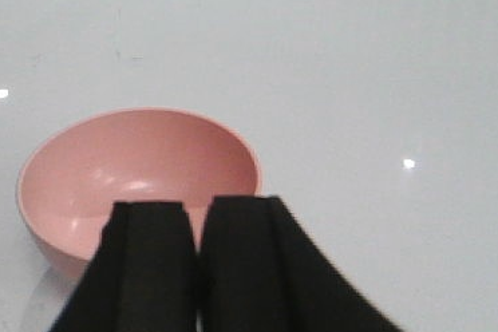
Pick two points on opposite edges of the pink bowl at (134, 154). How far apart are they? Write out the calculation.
Real size ≈ 13.3 cm
Opposite edges: (22, 215), (249, 149)
Size in the image = √((249 - 22)² + (215 - 149)²) = 236 px
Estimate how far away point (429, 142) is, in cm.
49.1
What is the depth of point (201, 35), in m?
0.649
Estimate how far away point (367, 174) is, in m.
0.458
